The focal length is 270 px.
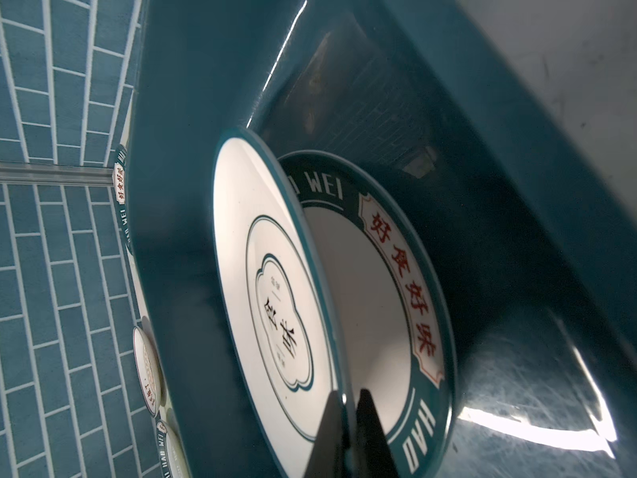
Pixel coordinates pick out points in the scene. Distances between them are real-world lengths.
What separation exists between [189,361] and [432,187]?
0.699ft

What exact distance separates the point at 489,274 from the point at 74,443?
836 millimetres

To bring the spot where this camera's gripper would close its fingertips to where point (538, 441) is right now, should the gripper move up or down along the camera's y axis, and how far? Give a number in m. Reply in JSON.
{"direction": "down", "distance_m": 0.018}

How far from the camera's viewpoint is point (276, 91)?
0.183 m

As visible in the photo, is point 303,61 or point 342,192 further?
point 303,61

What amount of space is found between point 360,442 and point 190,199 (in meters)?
0.234

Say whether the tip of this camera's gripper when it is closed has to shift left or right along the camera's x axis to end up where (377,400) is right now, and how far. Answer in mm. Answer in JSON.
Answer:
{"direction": "right", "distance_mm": 19}

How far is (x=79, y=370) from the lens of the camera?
0.626 metres

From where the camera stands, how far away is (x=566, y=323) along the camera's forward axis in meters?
0.082

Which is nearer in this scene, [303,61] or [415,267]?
[415,267]

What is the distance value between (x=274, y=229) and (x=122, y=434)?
769mm

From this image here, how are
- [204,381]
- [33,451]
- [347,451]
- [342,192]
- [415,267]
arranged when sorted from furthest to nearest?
[33,451] > [204,381] > [342,192] > [415,267] > [347,451]

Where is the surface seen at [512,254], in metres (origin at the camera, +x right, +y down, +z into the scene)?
(0.073, 0.005, 0.093)

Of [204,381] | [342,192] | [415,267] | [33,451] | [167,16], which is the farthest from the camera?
[33,451]

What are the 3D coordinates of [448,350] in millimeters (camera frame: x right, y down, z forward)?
(49, 39, 95)

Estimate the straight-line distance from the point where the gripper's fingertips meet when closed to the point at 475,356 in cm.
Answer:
6.0

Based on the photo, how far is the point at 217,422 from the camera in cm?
20.5

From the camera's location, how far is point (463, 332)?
0.109m

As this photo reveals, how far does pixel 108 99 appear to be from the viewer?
1.746ft

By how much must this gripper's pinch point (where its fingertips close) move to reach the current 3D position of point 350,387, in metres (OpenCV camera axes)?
(0.000, -0.013, -0.015)

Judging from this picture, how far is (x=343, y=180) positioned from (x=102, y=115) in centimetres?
63.6

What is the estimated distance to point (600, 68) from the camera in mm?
75

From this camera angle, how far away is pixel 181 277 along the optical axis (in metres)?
0.243

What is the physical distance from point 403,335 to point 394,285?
21 mm

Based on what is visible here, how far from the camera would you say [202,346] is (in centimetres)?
22.6

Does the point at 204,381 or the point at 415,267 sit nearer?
the point at 415,267

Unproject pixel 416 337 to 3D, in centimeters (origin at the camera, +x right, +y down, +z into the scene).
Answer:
(4.1, 3.8, 10.5)
